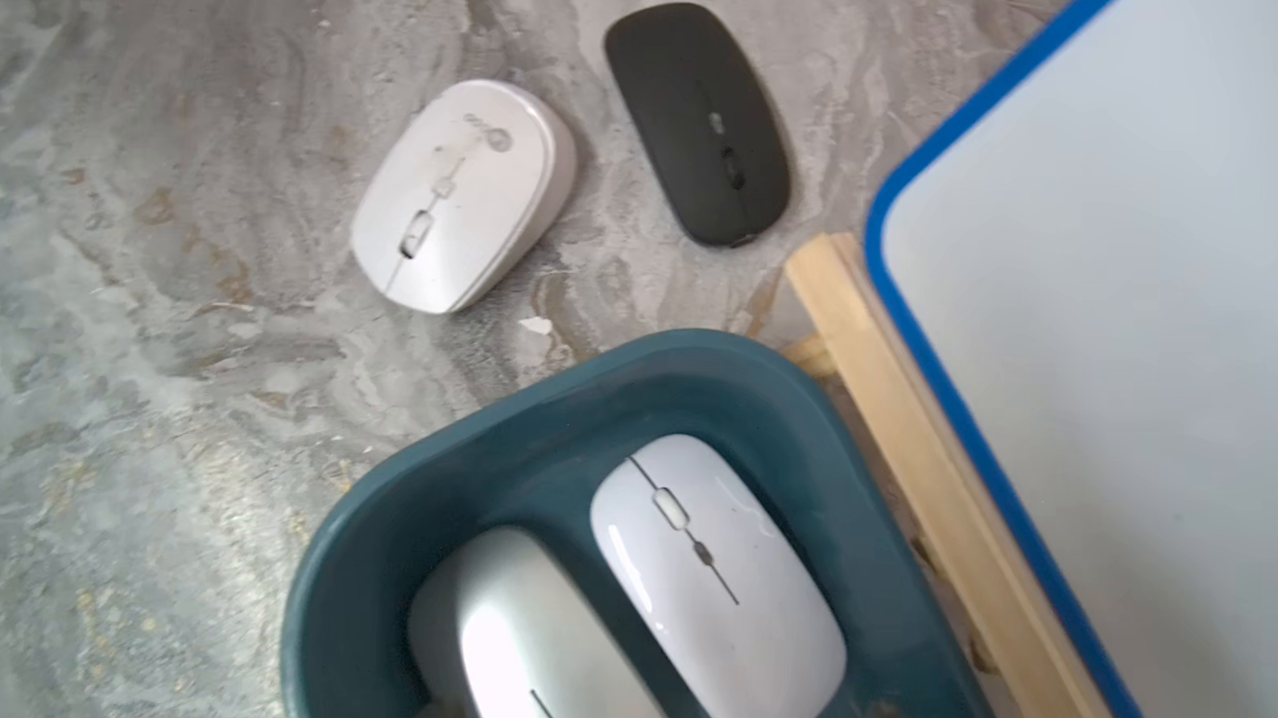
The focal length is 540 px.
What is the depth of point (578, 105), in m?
0.248
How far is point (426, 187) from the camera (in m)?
0.204
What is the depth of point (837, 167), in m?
0.257
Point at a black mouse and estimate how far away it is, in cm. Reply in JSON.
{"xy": [681, 70], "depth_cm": 23.9}
